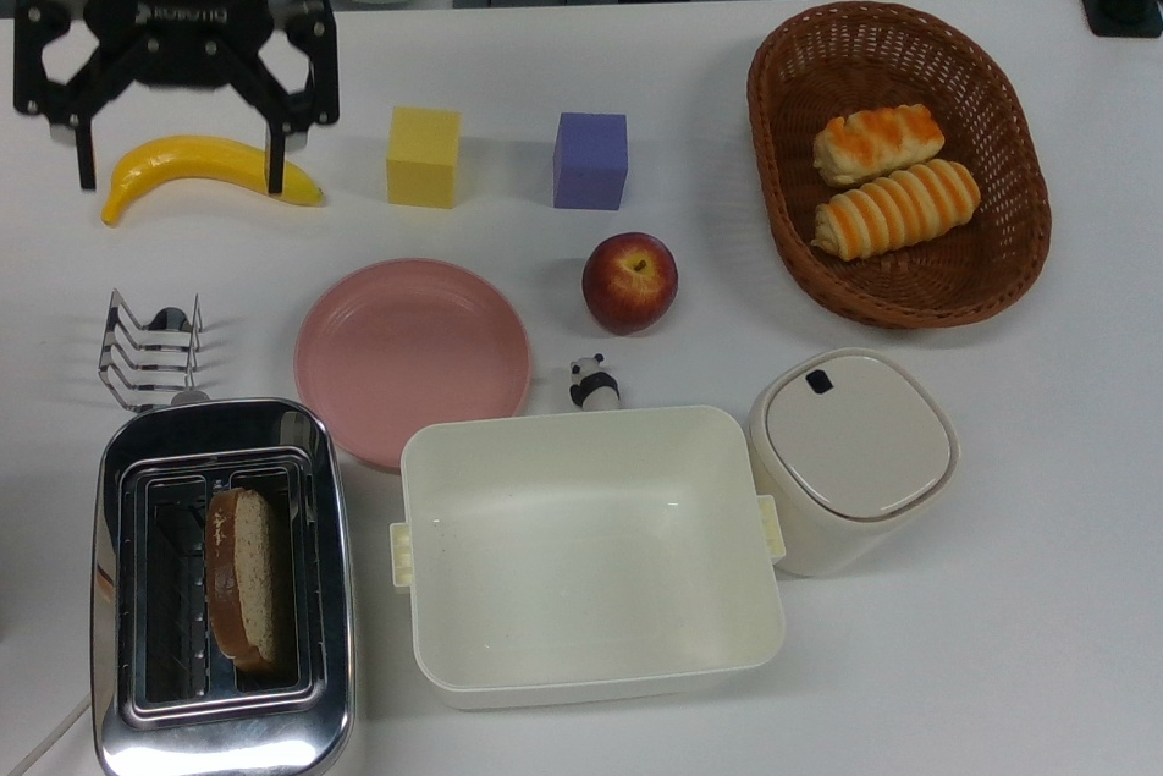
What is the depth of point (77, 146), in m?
0.528
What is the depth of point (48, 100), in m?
0.512
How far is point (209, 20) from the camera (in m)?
0.495
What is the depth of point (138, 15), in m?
0.487
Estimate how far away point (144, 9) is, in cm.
48.5
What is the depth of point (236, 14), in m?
0.496
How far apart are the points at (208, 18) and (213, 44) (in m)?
0.012
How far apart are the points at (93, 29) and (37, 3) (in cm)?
2.6
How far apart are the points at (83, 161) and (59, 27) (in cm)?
6.8
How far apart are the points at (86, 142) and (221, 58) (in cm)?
8.3
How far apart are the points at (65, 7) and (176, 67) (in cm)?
5.3
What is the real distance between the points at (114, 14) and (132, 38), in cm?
1.2
